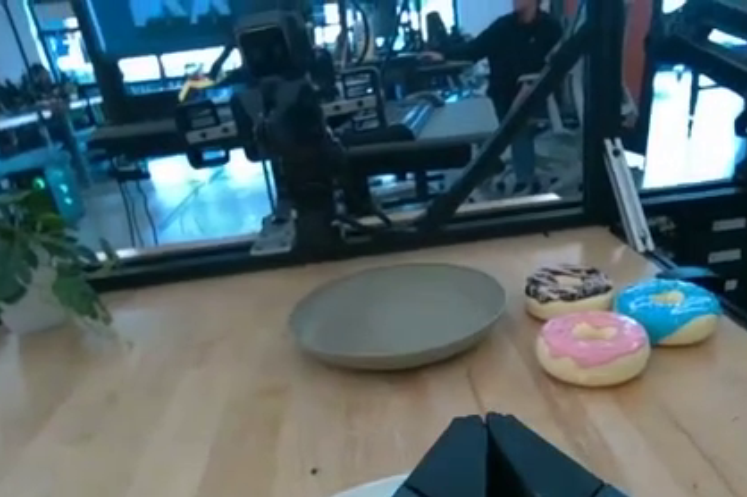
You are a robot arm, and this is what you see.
> Rotate the picture 90 degrees clockwise: which edge, bottom or top, is the large blue sprinkled donut near (676, 310) now closer to?
bottom
> Suppose two grippers wait at opposite side edges of the image. Which one, right or left, has the longer reach to the small brown donut near (569, 286)?
left
